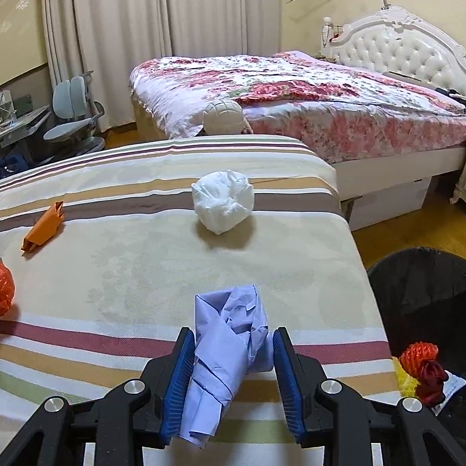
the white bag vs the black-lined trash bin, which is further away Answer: The black-lined trash bin is the farther one.
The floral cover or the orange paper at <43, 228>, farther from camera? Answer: The more distant is the floral cover.
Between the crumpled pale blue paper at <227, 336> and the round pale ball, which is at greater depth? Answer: The round pale ball lies farther out.
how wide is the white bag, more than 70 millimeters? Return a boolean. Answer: false
